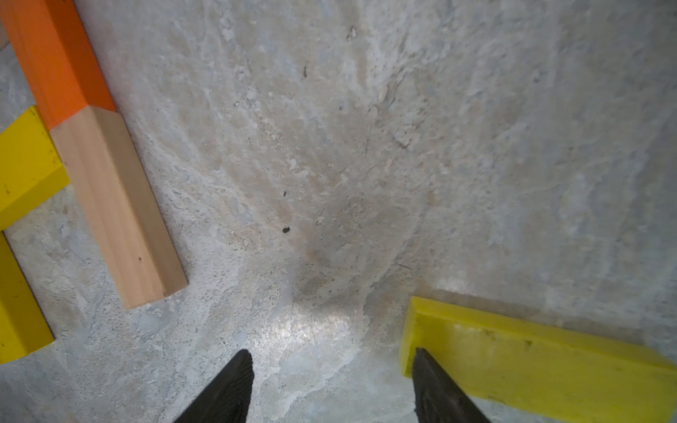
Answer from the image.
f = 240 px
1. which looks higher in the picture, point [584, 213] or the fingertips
Point [584, 213] is higher in the picture.
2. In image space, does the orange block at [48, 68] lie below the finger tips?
No.
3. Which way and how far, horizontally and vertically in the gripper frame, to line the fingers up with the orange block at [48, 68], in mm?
It's 130 mm left and 100 mm up.
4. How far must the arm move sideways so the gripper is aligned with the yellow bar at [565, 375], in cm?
My estimate is 8.8 cm right.
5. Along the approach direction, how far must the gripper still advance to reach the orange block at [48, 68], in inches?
Looks like 2.5 in.
